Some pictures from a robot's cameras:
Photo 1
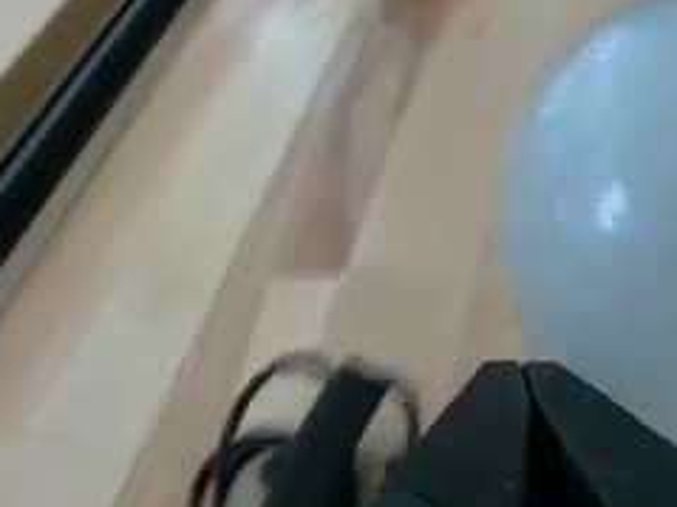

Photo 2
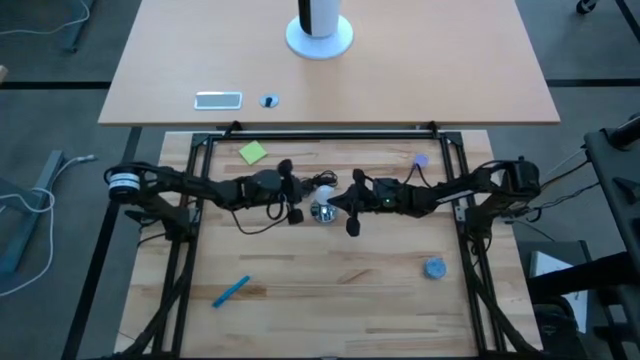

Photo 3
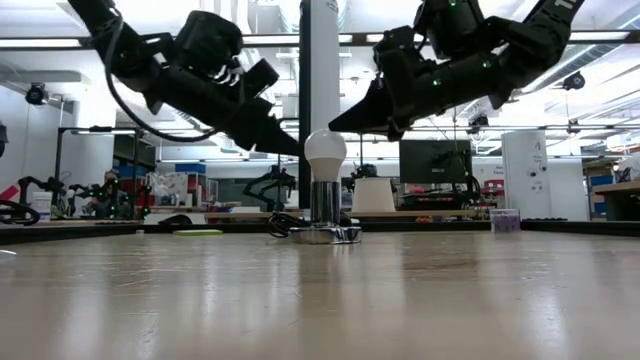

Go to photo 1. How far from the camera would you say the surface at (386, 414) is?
0.262 m
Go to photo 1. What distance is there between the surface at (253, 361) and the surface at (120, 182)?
0.127 m
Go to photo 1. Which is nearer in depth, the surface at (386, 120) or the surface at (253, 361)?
the surface at (253, 361)
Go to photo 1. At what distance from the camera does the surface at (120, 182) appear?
0.384 m
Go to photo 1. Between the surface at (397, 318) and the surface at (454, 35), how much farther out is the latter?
0.097 m
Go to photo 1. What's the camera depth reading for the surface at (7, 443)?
0.304 m
